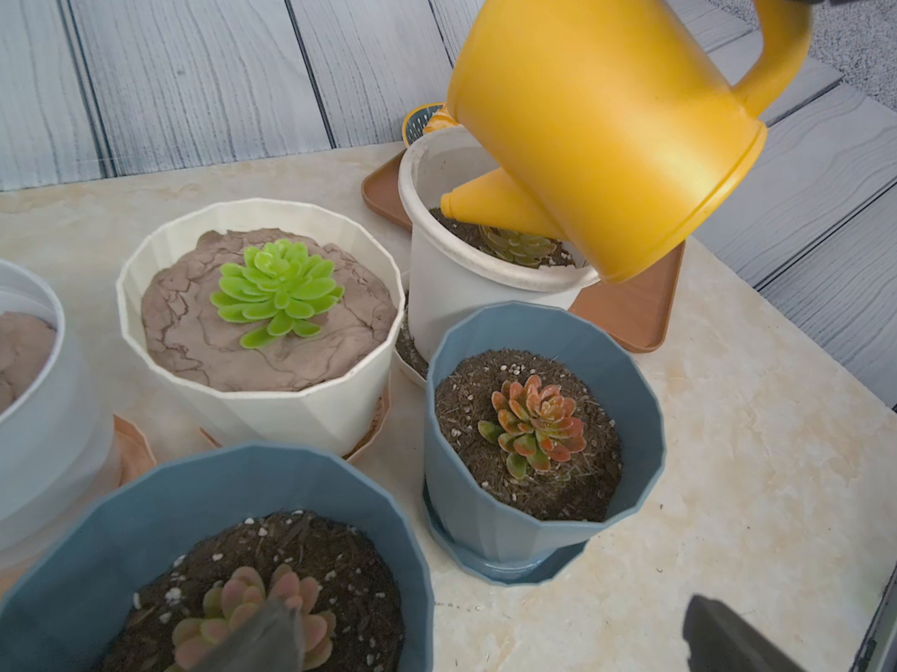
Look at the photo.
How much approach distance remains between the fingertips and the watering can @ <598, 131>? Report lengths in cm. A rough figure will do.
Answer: 12
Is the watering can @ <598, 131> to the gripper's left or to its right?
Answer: right
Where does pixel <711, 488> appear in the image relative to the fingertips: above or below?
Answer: above
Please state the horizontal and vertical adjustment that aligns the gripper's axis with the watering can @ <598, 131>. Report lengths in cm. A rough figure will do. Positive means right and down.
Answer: (5, -9)
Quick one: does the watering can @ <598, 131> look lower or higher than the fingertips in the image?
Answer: higher
